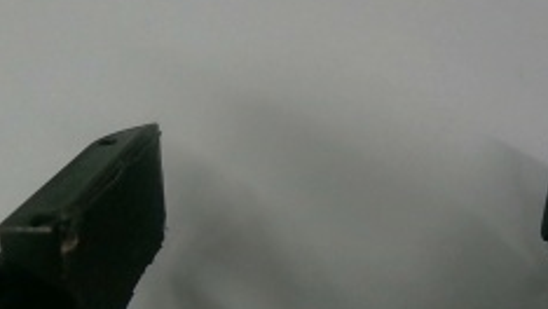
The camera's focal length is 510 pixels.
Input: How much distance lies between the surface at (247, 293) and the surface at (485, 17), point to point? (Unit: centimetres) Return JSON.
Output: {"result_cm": 11.4}
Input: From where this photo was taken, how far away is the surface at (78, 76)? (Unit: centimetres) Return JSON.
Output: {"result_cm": 15.3}
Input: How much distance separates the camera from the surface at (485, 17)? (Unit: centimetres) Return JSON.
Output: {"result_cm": 15.9}
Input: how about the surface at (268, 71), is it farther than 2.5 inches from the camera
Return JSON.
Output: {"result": true}
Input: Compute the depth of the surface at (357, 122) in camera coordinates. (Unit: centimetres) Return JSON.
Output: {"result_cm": 14.1}
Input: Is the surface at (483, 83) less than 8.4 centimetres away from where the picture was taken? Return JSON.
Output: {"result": false}
